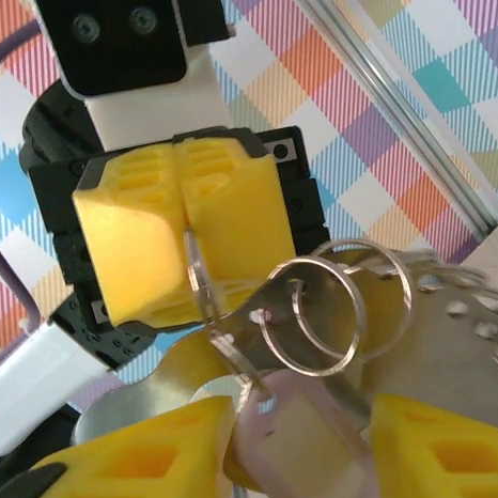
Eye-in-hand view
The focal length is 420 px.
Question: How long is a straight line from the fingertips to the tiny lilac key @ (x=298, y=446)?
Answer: The distance separating the tiny lilac key @ (x=298, y=446) from the fingertips is 6 millimetres.

